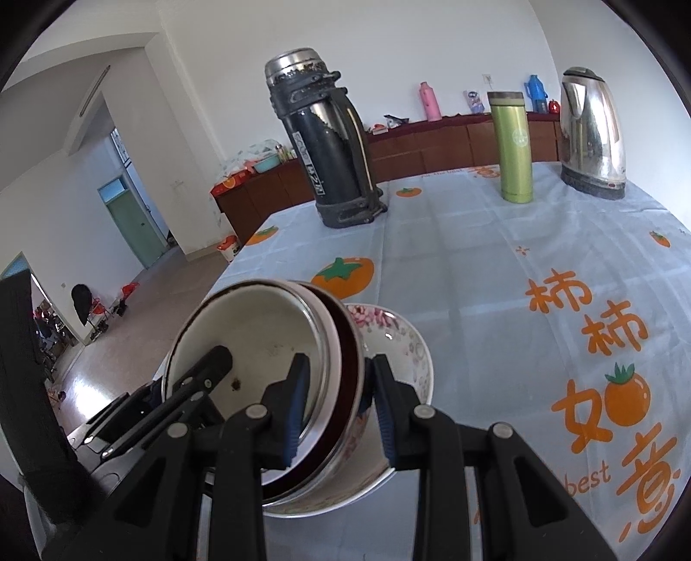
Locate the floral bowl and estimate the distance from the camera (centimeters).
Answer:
(401, 345), 17.6 centimeters

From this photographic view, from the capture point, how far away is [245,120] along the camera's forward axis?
216.8 centimetres

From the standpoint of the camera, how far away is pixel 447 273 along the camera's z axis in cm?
27.8

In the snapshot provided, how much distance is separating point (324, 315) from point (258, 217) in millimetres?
2570

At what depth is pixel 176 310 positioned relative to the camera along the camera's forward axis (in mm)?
2492

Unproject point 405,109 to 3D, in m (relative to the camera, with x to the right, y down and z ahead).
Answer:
(0.593, -1.617, 1.833)

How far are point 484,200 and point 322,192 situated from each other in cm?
28.0

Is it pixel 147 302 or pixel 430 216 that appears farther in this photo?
pixel 147 302

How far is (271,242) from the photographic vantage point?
1.747 ft

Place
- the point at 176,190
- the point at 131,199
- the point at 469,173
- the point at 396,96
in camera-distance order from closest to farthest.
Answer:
the point at 469,173
the point at 396,96
the point at 176,190
the point at 131,199

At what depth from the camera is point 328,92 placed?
0.310 metres

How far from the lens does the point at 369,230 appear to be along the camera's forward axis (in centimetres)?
42.0

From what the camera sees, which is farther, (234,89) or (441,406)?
(234,89)

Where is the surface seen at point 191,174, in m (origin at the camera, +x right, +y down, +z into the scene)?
(-1.783, -1.485, 2.644)

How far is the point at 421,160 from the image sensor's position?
180.3 cm

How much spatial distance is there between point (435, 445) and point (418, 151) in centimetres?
214.2

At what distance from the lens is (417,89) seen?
167.0 centimetres

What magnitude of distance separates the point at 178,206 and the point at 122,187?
3214 mm
